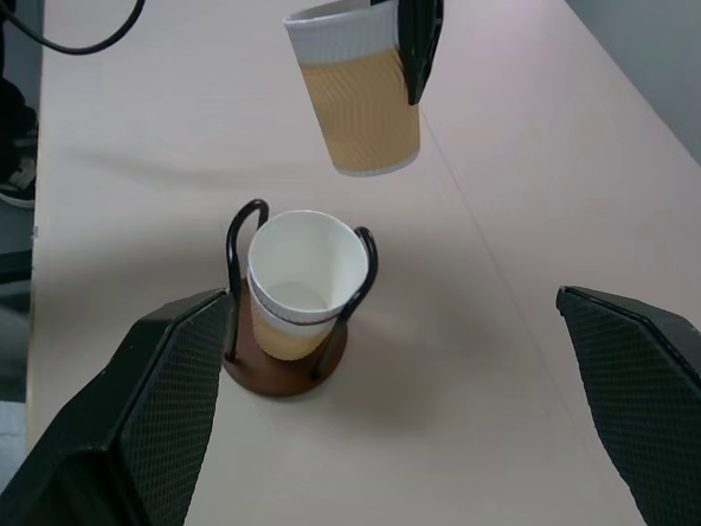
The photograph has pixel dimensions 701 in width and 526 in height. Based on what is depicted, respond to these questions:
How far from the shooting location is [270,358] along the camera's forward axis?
0.347 metres

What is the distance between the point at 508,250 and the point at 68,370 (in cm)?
39.1

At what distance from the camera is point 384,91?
24.6cm

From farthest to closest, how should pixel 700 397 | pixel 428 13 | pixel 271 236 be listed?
pixel 271 236
pixel 428 13
pixel 700 397

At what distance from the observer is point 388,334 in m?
0.386

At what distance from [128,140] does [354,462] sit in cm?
33.9

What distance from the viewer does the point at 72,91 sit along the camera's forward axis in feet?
1.414

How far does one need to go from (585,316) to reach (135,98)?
18.38 inches

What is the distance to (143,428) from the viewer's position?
0.063 metres

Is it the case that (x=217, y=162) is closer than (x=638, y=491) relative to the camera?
No

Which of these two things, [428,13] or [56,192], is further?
[56,192]

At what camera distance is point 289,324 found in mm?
272

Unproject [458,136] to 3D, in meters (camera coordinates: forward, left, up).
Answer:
(0.531, -0.124, 0.144)

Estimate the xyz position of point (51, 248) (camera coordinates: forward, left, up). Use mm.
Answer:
(357, 232, 11)

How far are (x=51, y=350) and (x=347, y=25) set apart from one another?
289 millimetres

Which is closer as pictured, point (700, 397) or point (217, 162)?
point (700, 397)

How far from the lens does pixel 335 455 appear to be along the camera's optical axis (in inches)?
12.98

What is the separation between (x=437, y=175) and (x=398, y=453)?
281 mm

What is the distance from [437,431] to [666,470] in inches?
11.86

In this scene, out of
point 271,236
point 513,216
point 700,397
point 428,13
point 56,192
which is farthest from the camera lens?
point 513,216

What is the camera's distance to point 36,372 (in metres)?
0.313

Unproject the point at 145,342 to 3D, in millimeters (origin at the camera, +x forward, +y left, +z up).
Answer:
(73, 32, -13)

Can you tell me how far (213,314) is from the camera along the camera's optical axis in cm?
9.1
